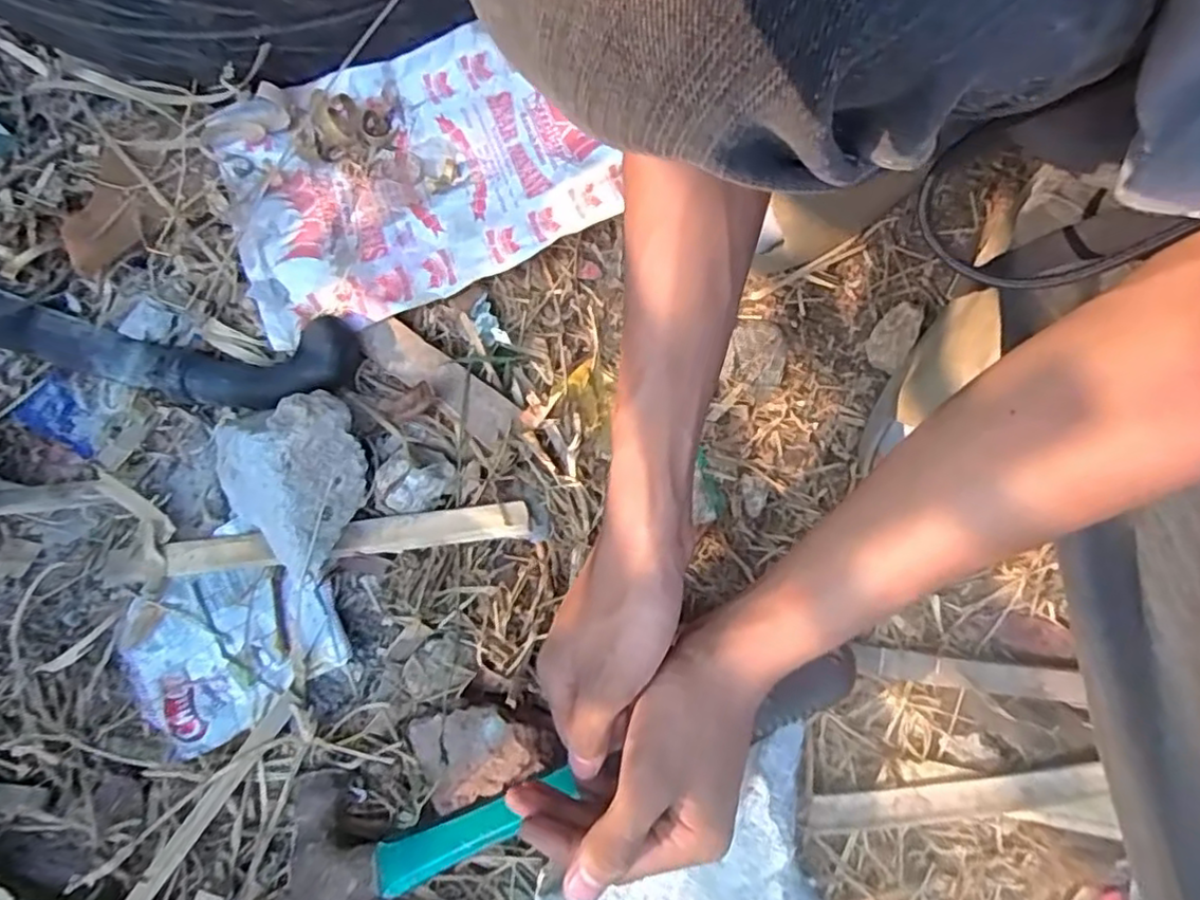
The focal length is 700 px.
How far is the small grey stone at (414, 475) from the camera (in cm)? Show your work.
Opposite edges: (372, 480), (456, 480)
Real span ~ 5.5 cm
Span in pixels = 456 - 372 = 84 px
Depth = focal length * real span / span in pixels = 700 * 5.5 / 84 = 45.8 cm
